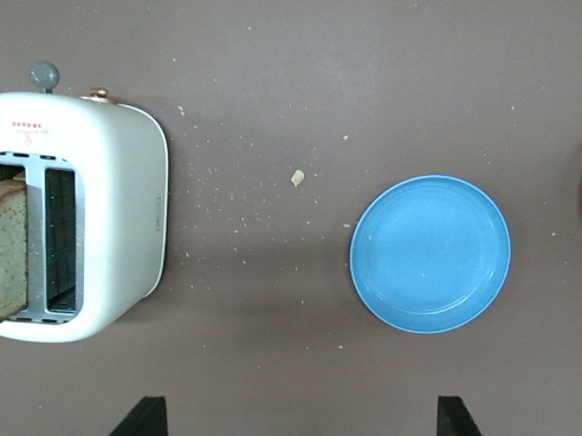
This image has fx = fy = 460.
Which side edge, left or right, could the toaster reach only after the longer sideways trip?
right
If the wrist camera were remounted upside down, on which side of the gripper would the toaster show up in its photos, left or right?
right
